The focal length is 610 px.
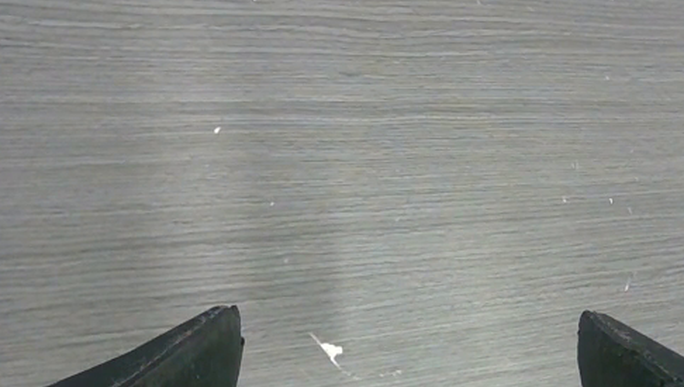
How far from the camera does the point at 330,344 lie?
1.052 feet

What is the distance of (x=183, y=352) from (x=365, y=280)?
0.712 feet

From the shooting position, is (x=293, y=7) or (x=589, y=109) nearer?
(x=293, y=7)

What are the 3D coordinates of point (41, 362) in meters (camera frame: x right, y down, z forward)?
(-0.138, 0.079, 0.293)

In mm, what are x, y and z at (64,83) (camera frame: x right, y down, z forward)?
(-129, -51, 308)

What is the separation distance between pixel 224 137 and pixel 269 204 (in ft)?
0.133

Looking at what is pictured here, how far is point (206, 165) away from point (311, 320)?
0.095 metres

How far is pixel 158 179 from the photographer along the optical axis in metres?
0.312

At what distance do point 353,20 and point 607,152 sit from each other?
0.175m

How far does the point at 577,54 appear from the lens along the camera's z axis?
37.1 centimetres

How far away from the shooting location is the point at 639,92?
0.378 m

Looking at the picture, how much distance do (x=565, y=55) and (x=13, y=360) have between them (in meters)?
0.338

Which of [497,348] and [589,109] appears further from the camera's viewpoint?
[589,109]

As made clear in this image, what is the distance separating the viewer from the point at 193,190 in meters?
0.315

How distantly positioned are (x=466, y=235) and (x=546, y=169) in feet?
0.219

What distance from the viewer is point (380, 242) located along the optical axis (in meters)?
0.332

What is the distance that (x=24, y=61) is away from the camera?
306 millimetres

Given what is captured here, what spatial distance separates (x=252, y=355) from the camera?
312 millimetres

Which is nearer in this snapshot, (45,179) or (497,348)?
(45,179)

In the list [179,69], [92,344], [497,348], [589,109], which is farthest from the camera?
[589,109]

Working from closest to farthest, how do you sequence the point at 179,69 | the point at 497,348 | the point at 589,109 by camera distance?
the point at 179,69
the point at 497,348
the point at 589,109

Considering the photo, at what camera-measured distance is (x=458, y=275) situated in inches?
13.37

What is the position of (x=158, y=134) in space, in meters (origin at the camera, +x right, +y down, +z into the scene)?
(-0.089, -0.028, 0.315)
